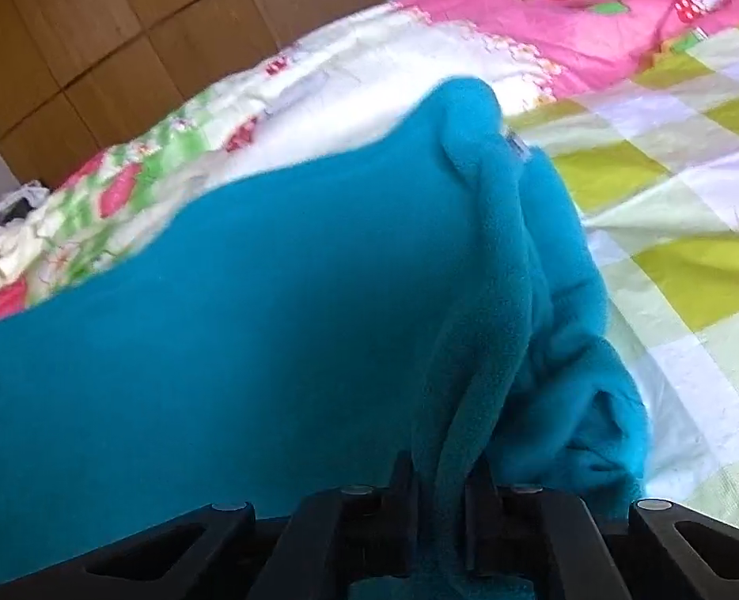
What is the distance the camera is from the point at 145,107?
2.119 meters

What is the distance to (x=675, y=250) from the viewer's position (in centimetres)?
23.6

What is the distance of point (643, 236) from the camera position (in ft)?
0.826

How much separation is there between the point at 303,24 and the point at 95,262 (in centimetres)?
175.2

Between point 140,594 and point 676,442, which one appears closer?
point 140,594

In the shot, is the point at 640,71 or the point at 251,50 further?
the point at 251,50

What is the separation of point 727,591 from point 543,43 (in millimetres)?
484

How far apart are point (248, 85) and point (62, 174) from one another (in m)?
1.658

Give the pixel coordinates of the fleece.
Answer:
[235,345]

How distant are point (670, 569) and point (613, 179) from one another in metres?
0.275

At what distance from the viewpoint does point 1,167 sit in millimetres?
2145

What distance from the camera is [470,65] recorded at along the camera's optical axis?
461 millimetres

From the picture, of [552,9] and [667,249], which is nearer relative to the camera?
[667,249]

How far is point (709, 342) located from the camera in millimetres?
189

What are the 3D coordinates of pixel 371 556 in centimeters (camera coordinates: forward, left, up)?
(8.9, 0.0, -4.1)

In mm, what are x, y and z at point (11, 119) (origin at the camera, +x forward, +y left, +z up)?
(2064, 1517, 754)

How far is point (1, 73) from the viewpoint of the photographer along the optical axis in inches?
76.69

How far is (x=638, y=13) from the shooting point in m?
0.439
